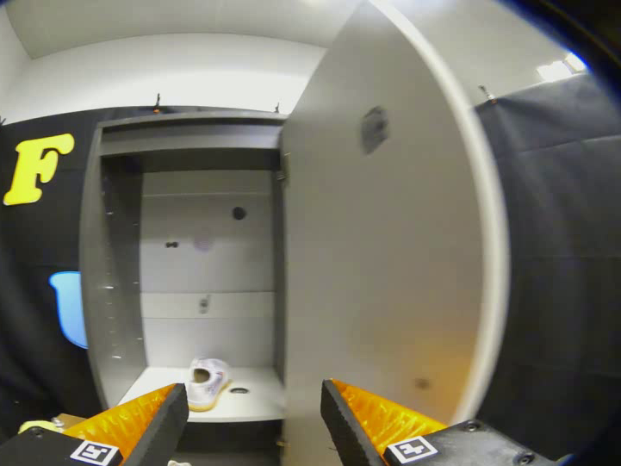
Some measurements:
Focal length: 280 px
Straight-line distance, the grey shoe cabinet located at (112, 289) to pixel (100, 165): 0.28 m.
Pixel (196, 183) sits 0.73 m from the camera.
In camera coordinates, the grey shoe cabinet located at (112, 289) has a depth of 0.44 m.
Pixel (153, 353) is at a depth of 0.61 m.
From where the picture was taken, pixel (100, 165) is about 0.40 m away.
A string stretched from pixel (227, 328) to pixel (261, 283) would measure 0.17 m.
